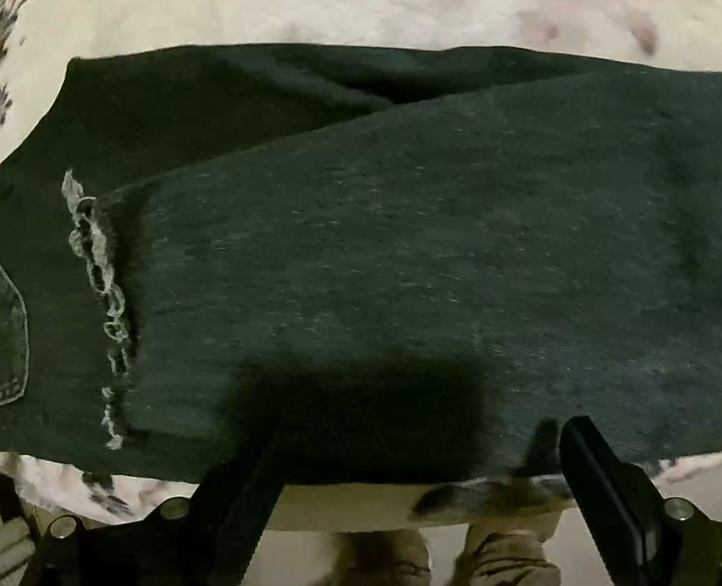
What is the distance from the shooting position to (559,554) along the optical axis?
481 mm

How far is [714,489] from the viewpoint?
415mm

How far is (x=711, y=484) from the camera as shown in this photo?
1.370ft

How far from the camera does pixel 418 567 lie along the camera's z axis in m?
0.539

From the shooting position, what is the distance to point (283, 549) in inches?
22.92

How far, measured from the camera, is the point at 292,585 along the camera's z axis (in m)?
0.585

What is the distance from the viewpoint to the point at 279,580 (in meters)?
0.589

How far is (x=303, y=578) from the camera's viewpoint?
0.581 meters
